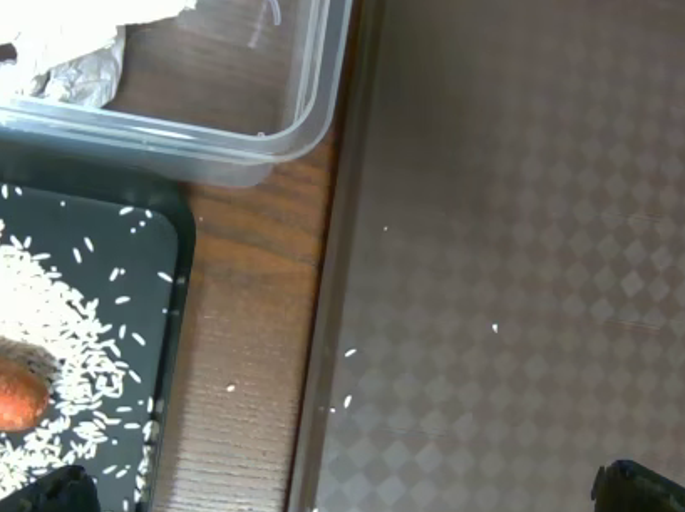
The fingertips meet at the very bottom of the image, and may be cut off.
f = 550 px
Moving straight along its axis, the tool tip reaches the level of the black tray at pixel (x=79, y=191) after 17.0 cm.
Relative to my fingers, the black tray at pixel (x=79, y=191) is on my left.
